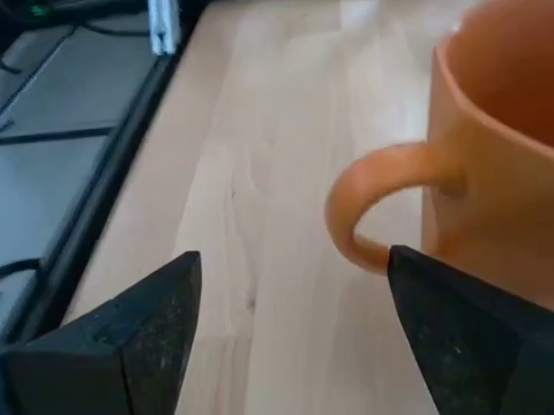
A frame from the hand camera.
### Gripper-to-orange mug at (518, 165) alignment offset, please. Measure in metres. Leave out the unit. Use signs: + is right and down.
[0.043, -0.037]

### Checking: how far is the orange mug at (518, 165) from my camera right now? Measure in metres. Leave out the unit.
0.076

